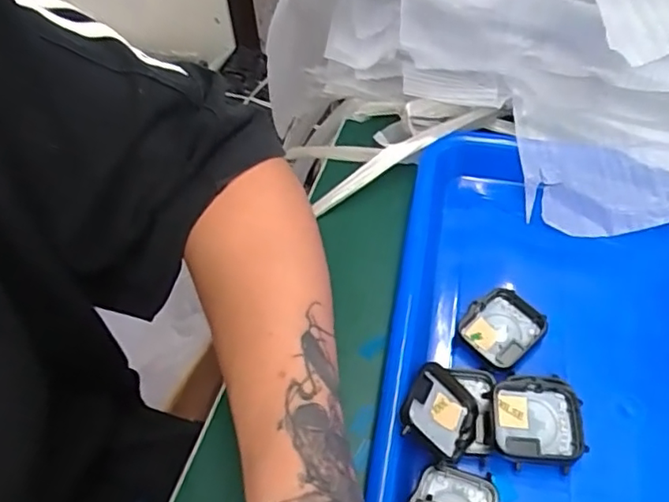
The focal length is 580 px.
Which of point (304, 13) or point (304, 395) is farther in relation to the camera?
point (304, 13)

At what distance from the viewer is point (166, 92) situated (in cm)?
30.3

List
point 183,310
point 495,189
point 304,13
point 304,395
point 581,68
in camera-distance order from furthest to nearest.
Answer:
point 183,310 > point 304,13 > point 495,189 > point 581,68 > point 304,395

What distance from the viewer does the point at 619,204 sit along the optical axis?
1.133ft

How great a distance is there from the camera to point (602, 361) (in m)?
0.306

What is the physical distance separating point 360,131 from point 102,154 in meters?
0.187

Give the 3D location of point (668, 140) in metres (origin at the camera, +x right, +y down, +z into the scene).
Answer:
(0.208, -0.069, 0.348)

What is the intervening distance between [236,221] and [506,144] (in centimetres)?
18.6

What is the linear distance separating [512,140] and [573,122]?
0.043 metres

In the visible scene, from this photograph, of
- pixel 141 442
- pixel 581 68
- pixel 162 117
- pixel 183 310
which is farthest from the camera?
pixel 183 310

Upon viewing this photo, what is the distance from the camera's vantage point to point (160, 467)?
1.596 ft

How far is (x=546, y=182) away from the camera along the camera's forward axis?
1.186 feet

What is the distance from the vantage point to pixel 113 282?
1.203 feet

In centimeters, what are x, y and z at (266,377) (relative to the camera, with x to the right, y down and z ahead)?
(-2.7, 5.1, 23.8)

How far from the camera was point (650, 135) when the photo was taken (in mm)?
354

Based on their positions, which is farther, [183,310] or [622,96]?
[183,310]

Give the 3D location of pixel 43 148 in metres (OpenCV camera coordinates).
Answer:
(-0.132, -0.047, 0.275)

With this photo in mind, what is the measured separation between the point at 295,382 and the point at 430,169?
0.642ft

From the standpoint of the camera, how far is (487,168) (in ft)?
1.241

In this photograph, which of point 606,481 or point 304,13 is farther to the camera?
point 304,13

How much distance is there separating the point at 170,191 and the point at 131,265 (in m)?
0.060

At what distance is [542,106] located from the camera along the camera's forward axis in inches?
14.69

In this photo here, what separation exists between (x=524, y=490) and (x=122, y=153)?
0.832 feet
